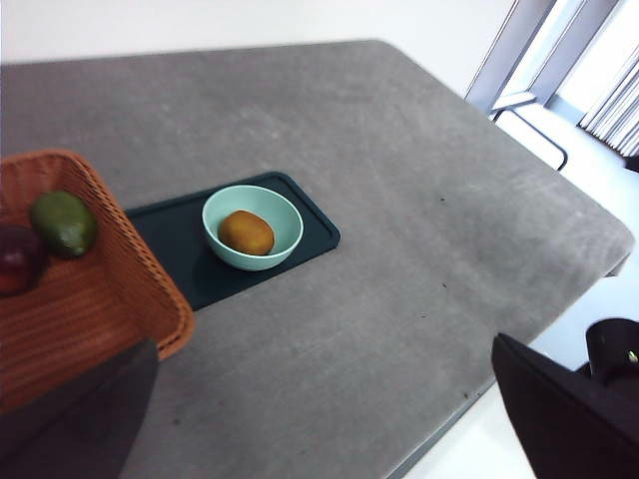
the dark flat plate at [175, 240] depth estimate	55.8cm
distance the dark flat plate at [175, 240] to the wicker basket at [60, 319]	15.7cm
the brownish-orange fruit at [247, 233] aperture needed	6.9cm
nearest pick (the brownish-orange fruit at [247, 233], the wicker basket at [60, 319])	the wicker basket
